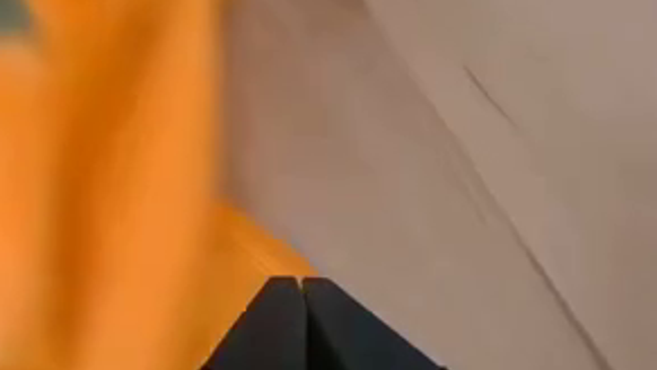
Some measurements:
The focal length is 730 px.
The depth of the towel located at [55, 156] is 21 cm.
The image puts the spot at [373, 190] at a depth of 21 cm.
The image puts the spot at [396, 136] at a depth of 22 cm.
From the lens, the spot at [522, 156] is about 20 cm away.
From where the picture was taken, the spot at [590, 150] is about 20 cm away.
From the lens, the spot at [102, 98] is about 22 cm away.
